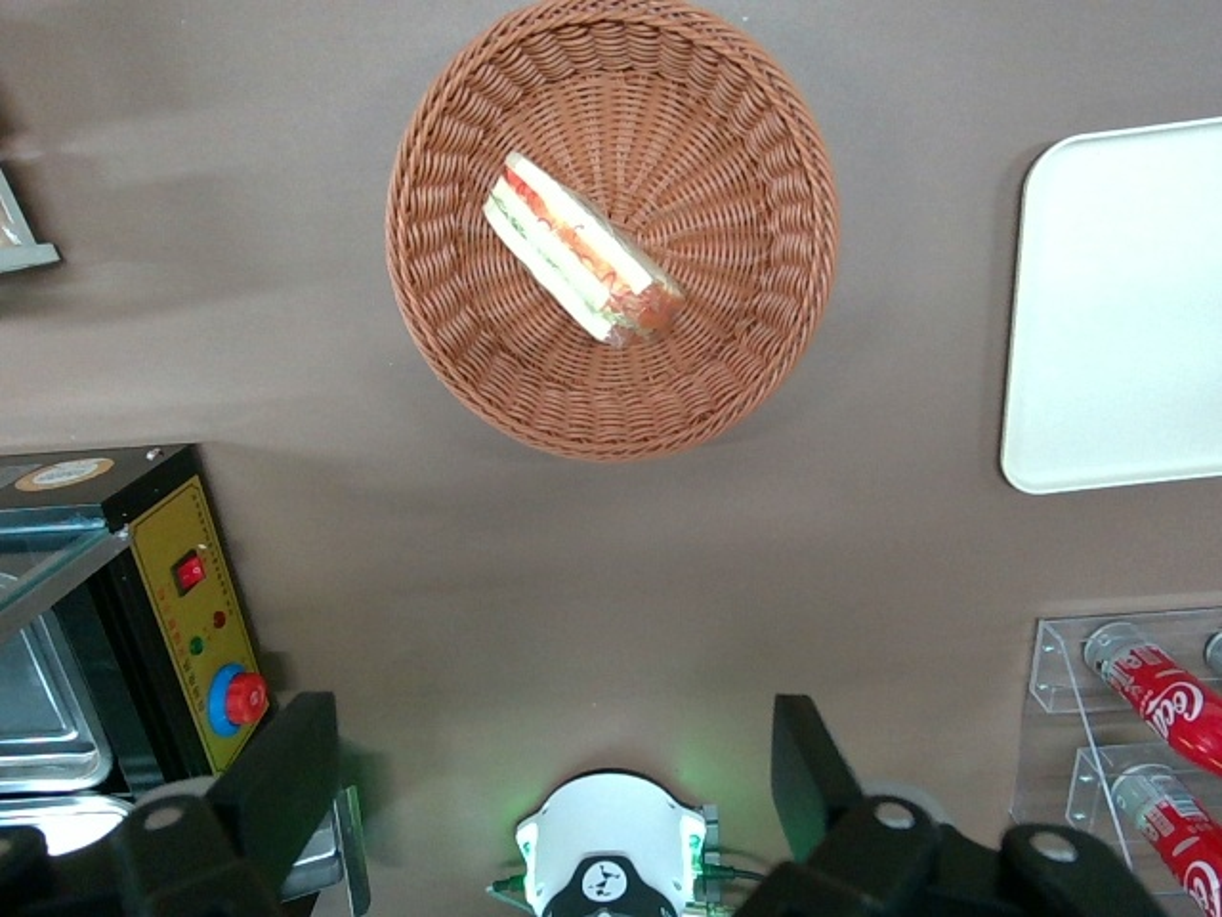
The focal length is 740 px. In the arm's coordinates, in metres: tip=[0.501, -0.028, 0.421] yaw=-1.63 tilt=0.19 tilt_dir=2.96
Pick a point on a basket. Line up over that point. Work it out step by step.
Basket: pixel (646, 104)
Going straight down, the gripper lands at: (608, 344)
Error right in the picture ~ 0.028 m
Error up in the picture ~ 0.161 m
Picture right, in the arm's axes = (cos(yaw), sin(yaw)) = (cos(-1.63), sin(-1.63)) = (-0.059, -0.998)
Picture up, in the arm's axes = (-sin(yaw), cos(yaw)) = (0.998, -0.059)
Move = error right * picture right + error up * picture up = 0.028 * (-0.059, -0.998) + 0.161 * (0.998, -0.059) = (0.159, -0.037) m
New position = tip + move = (0.501, -0.028) + (0.159, -0.037) = (0.660, -0.065) m
Distance to move = sqrt(0.159**2 + (-0.037)**2) = 0.163 m
Lined up to begin with (within 0.02 m)? 0.163 >= 0.02, so no
